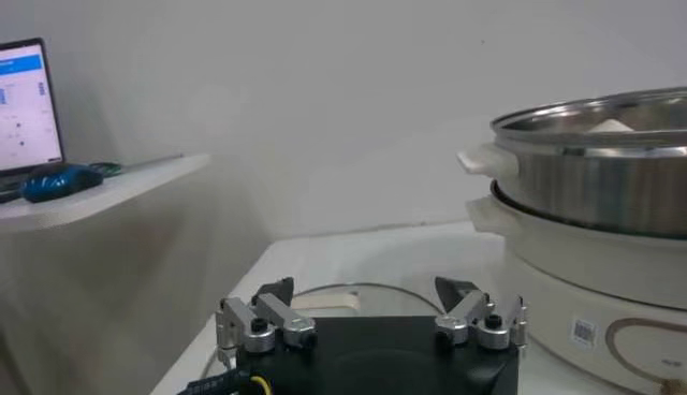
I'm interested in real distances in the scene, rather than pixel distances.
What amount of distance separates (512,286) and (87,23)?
86.2cm

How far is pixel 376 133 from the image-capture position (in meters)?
0.672

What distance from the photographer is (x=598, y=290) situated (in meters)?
0.277

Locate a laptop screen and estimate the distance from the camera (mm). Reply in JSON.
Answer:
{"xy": [22, 107], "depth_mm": 672}

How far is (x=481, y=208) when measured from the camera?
376mm

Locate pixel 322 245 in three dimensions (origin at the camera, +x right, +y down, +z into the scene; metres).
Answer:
(-0.048, 0.087, 0.696)

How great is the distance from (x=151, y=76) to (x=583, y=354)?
80.2 cm

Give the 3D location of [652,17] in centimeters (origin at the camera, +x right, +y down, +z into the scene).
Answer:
(49.1, -29.4, 56.3)

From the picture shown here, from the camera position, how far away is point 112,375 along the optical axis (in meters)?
0.946

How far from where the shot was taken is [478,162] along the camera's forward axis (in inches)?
13.04

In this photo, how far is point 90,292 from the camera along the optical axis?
2.857ft

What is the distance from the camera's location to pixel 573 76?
60.1 cm

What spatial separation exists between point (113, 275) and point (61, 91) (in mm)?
425

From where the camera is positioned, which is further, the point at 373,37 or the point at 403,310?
the point at 373,37

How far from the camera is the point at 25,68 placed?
2.206 feet

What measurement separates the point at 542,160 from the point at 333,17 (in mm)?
480

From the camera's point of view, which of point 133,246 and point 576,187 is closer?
point 576,187

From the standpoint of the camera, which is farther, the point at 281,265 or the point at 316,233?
the point at 316,233

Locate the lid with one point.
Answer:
(344, 292)
